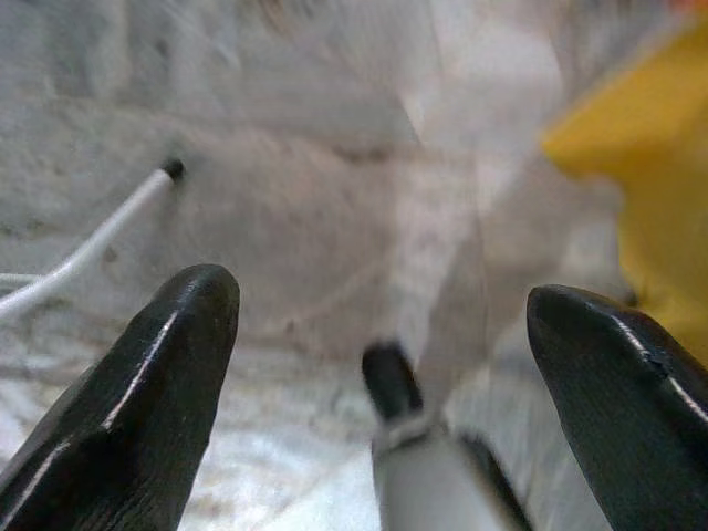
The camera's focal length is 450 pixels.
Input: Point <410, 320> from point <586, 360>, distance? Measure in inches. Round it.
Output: 23 in or so.
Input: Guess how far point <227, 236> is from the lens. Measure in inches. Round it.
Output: Around 26 in.
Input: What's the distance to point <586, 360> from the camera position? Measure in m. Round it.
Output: Roughly 0.08 m.
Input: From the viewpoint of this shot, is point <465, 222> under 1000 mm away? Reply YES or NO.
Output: YES
